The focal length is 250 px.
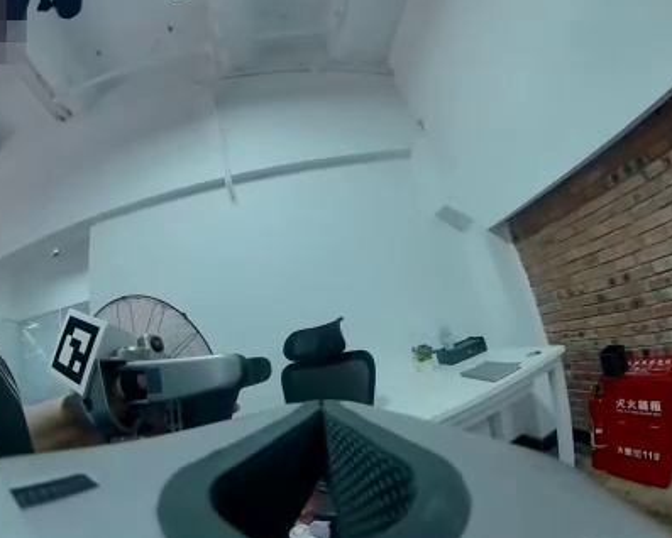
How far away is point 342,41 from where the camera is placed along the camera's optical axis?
158.5 cm

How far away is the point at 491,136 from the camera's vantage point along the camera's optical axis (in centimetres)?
116.7

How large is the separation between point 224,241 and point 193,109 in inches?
42.72

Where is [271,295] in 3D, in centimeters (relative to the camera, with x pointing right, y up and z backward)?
(-33.2, -13.7, -129.1)

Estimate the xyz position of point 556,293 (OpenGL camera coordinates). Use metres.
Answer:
(1.196, -0.135, -1.146)

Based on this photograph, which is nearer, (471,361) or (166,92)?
(471,361)

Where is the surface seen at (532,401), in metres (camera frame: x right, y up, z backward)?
(1.126, -0.759, -1.165)

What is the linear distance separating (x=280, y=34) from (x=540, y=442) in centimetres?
322.3

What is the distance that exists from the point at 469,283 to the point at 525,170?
0.717 m

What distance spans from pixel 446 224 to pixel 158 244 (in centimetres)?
174.9

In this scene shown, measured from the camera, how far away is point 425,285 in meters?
1.424

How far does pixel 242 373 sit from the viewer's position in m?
0.191

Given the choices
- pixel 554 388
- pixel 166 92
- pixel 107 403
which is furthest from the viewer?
pixel 166 92

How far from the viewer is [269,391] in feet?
3.770

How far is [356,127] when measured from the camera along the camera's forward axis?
161.3 centimetres

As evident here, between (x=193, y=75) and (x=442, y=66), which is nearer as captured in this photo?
(x=442, y=66)

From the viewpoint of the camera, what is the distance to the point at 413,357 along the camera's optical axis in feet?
4.259

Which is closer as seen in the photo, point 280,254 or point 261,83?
point 280,254

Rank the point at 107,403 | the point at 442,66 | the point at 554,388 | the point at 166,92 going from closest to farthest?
1. the point at 107,403
2. the point at 554,388
3. the point at 442,66
4. the point at 166,92

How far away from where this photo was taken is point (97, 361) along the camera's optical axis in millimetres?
146

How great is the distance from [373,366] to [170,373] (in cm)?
84.2

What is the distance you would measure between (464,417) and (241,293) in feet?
3.668

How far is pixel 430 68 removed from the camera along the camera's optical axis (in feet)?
4.590
